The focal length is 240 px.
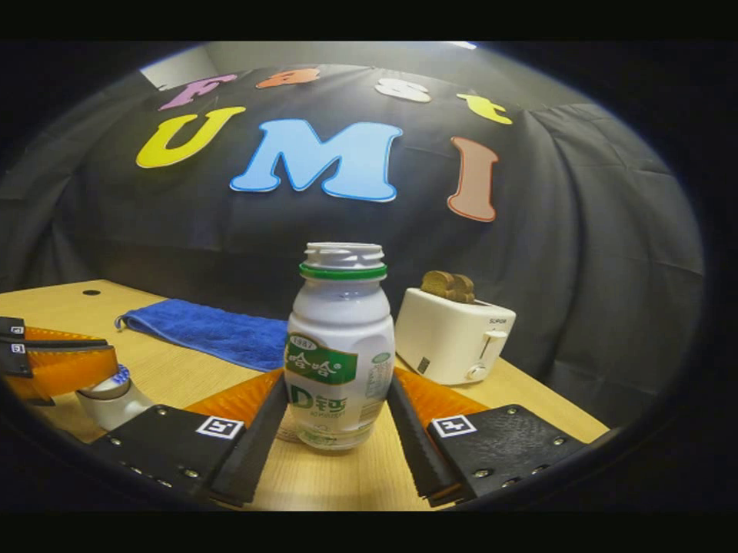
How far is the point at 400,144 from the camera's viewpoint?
44.3 centimetres

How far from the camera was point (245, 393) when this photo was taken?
9.2cm

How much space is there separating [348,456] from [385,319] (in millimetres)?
161

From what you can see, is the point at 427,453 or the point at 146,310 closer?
the point at 427,453

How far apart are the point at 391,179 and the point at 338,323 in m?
0.445

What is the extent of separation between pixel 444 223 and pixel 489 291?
8.67 inches

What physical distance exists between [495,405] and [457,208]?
0.456 m

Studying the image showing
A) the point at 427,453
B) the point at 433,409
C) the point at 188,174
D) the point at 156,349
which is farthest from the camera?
the point at 188,174

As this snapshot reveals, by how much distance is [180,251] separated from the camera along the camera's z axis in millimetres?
407

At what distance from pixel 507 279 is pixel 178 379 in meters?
0.696

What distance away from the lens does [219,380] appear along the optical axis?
205mm

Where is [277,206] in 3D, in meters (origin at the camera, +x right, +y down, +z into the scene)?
(-0.178, -0.167, 0.427)

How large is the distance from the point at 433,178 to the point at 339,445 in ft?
1.786

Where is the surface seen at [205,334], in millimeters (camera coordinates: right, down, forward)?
(-246, 98, 280)

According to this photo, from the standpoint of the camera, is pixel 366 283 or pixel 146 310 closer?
pixel 366 283

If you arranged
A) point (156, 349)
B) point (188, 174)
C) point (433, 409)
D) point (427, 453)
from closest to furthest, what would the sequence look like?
point (427, 453) → point (433, 409) → point (156, 349) → point (188, 174)

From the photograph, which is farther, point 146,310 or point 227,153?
point 227,153

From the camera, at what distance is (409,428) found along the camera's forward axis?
0.264ft

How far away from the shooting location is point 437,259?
1.625ft

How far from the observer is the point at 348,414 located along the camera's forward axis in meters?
0.107

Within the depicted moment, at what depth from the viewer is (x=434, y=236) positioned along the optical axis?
0.487 m

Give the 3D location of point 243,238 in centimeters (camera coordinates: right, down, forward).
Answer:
(-25.5, -9.6, 42.7)

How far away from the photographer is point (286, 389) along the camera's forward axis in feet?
0.385
